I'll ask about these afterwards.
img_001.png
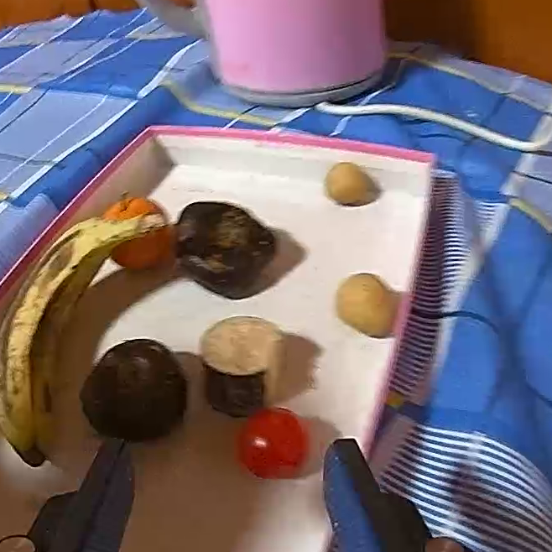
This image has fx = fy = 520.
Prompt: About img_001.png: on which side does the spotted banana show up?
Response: left

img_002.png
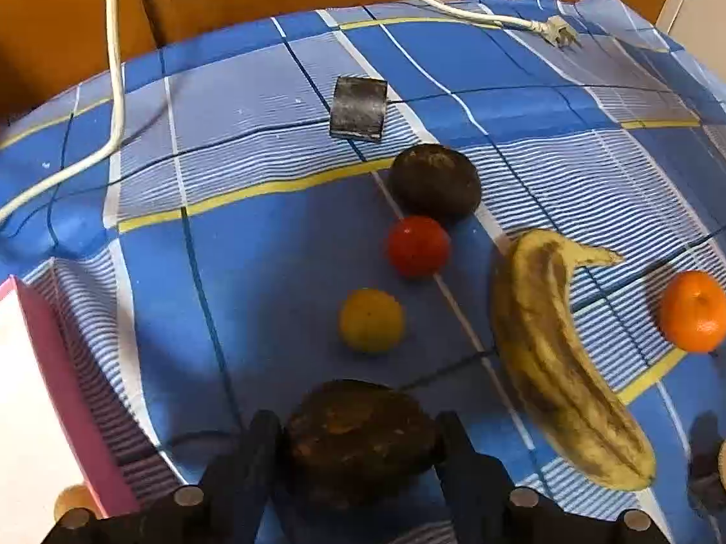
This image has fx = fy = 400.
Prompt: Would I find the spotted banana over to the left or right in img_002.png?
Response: right

